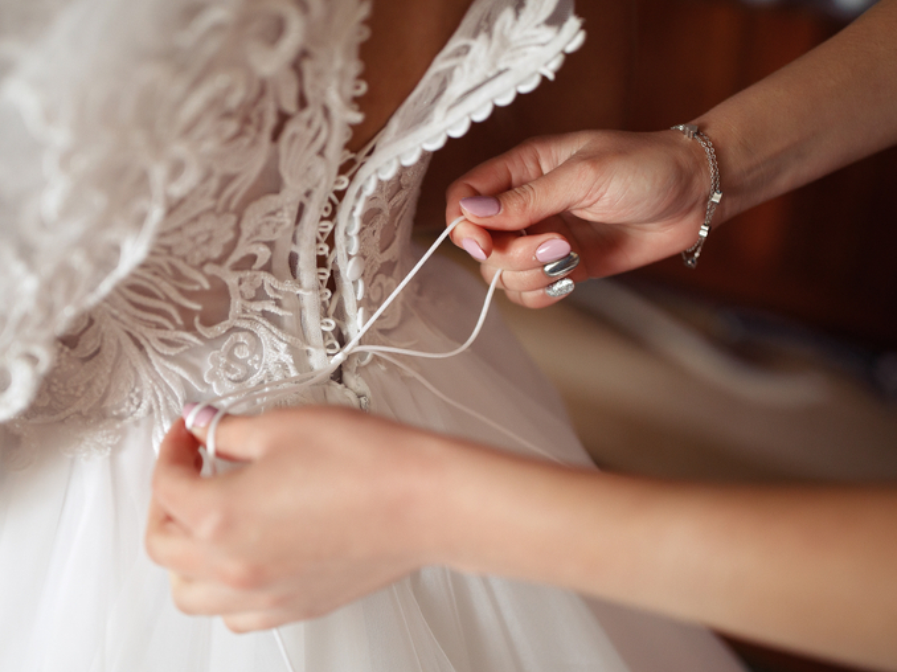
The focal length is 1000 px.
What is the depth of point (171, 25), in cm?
26.8
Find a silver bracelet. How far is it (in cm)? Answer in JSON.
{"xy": [711, 195], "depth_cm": 42.4}
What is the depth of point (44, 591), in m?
0.36
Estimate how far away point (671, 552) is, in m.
0.28
